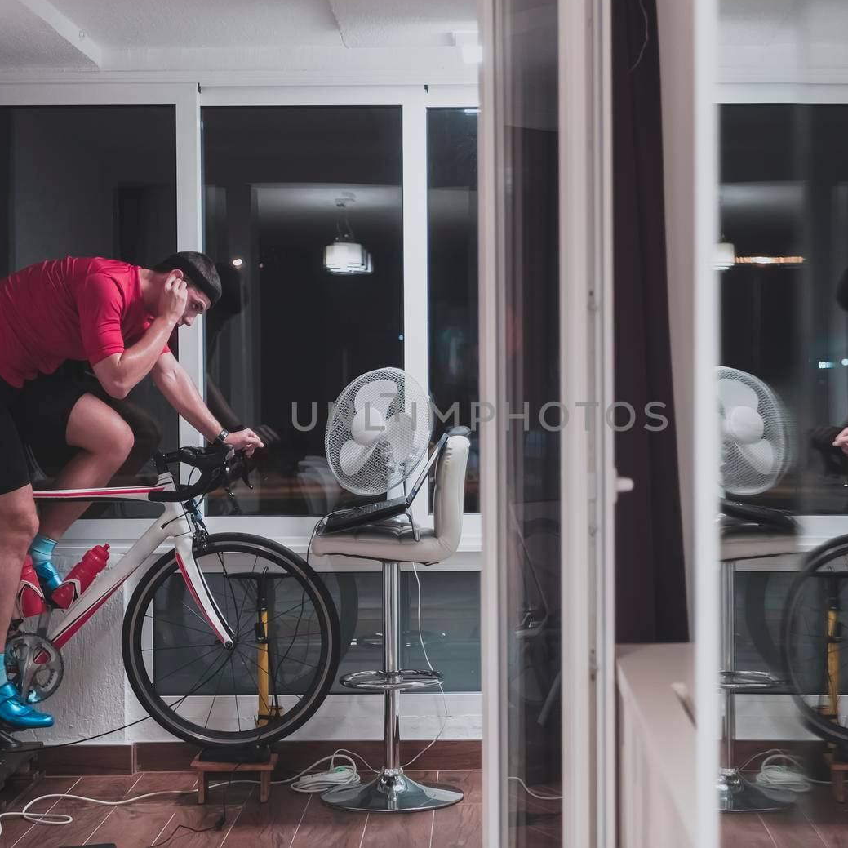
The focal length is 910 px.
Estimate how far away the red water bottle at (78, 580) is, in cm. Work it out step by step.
Endpoints: (108, 545), (54, 607)
True span ≈ 28.7 cm
Span in pixels = √((108 − 54)² + (607 − 545)²) = 82 px
Depth = focal length × true span / span in pixels = 910 × 28.7 / 82 = 318.5 cm
